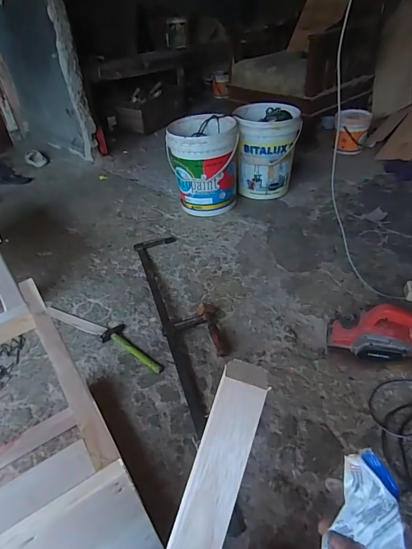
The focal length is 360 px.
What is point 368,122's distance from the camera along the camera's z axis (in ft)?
6.53

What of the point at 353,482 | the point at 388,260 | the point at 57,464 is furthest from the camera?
the point at 388,260

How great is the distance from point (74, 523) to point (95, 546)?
10.2cm

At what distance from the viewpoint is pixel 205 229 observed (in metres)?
1.59

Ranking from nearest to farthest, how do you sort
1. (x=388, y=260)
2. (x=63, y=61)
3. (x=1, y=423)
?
(x=1, y=423), (x=388, y=260), (x=63, y=61)

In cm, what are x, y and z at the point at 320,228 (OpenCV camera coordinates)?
(48.6, -19.4, 154.3)

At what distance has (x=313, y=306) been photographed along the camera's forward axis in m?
1.19

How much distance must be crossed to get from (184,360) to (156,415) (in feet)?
0.60

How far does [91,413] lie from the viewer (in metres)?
0.51

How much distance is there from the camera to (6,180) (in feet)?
7.09

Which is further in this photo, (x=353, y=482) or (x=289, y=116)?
(x=289, y=116)

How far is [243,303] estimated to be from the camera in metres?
1.23

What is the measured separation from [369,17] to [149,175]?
5.090 ft

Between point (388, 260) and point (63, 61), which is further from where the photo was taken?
point (63, 61)

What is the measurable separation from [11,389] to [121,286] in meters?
0.50

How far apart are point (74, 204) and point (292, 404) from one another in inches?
58.84

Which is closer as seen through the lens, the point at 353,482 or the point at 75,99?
the point at 353,482

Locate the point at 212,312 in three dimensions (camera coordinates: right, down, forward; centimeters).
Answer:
(2.2, 12.4, 119.0)

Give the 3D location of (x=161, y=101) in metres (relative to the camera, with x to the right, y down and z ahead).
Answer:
(-0.312, -1.216, 2.548)

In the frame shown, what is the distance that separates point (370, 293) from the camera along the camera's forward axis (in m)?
1.20

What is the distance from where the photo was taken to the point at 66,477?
45.1cm

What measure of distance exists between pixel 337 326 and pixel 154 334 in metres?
0.56

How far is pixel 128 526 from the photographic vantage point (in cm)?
53.8
